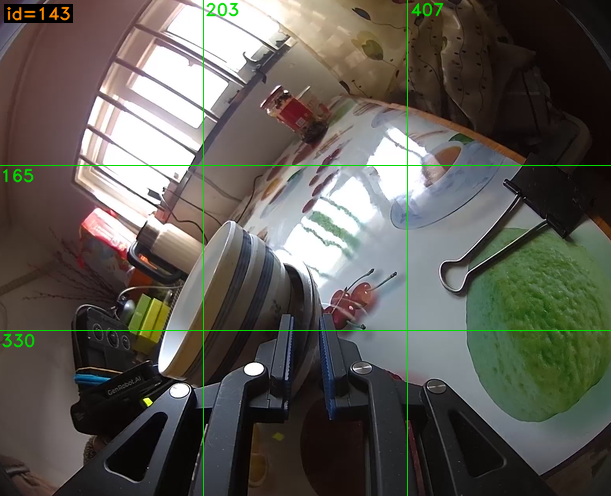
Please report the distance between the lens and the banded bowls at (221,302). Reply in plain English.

Its depth is about 0.101 meters.

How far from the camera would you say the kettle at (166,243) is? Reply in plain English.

Estimated at 0.611 meters.

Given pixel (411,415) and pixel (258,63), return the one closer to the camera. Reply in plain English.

It looks like pixel (411,415) is nearer.

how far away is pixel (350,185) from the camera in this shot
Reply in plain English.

Maybe 0.244 meters.

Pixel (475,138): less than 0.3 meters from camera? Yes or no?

yes

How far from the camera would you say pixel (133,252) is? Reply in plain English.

Its depth is about 0.540 meters.

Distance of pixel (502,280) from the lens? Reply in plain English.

Its depth is about 0.082 meters.

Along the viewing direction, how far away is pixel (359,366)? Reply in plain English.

About 0.078 meters from the camera.

